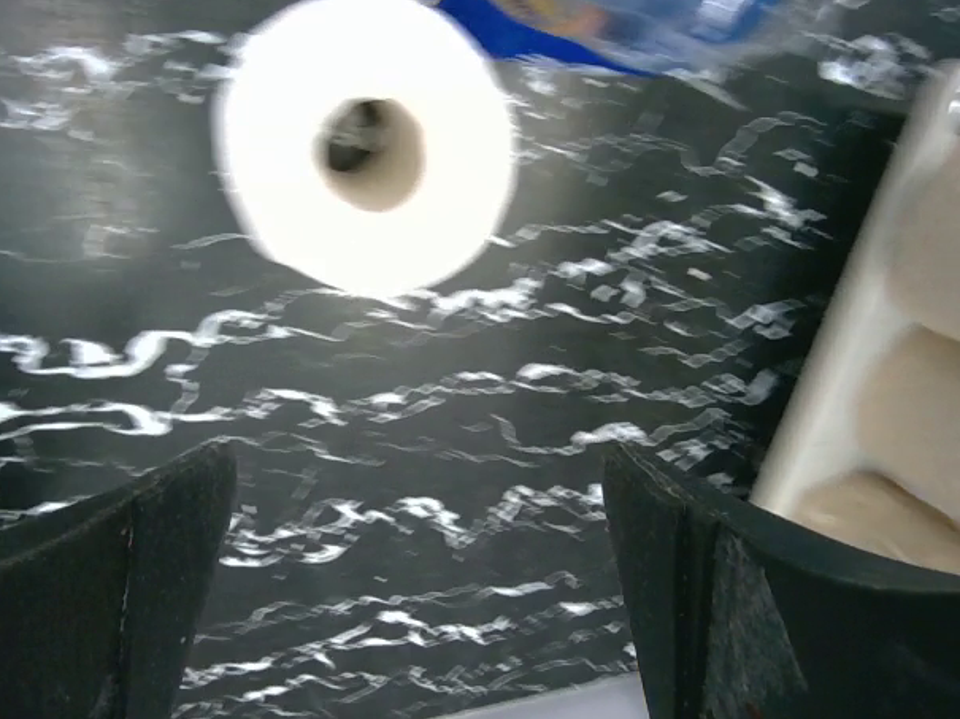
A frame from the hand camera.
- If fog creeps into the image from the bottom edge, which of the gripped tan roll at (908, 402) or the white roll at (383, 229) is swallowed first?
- The gripped tan roll.
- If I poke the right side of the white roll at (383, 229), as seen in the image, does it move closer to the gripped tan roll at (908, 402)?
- No.
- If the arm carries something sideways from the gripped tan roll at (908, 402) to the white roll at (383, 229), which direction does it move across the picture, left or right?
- Left.
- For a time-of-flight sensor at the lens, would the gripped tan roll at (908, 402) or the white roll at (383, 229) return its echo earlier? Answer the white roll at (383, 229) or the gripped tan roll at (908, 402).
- The white roll.
